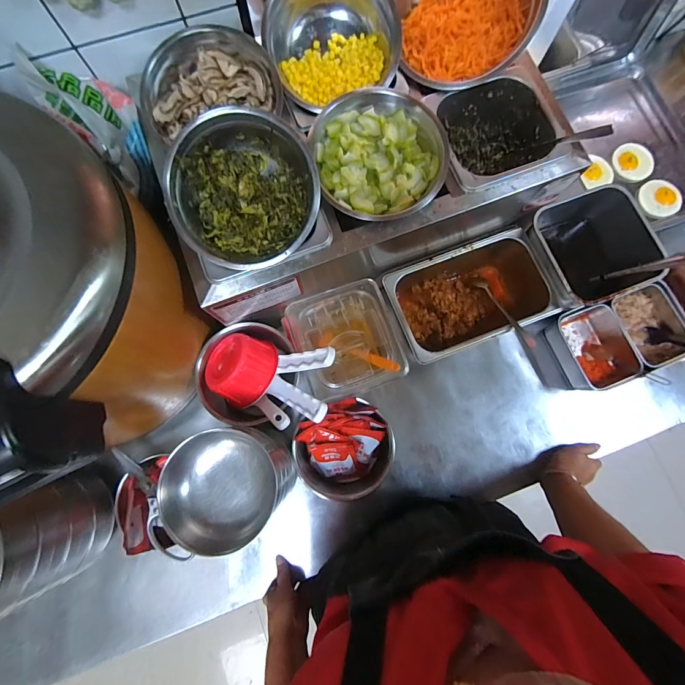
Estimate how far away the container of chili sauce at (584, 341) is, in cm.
65.9
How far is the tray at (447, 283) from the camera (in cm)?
63.3
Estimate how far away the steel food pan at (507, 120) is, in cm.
53.9
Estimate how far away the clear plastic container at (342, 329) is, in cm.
61.5
